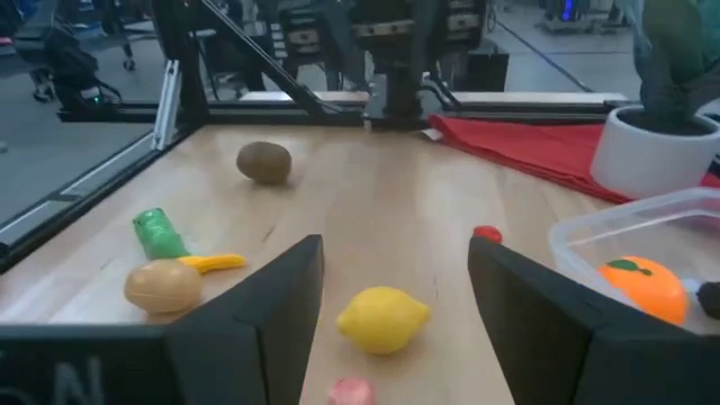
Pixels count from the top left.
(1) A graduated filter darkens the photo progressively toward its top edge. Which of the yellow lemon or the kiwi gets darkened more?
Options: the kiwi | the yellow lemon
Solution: the kiwi
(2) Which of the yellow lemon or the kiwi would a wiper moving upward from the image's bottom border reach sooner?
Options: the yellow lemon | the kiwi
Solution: the yellow lemon
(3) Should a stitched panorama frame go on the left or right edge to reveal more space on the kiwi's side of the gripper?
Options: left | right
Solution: left
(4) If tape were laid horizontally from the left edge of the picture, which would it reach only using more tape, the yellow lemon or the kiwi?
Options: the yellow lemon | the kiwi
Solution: the yellow lemon
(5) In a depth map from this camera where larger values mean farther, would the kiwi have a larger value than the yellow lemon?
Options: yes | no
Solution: yes
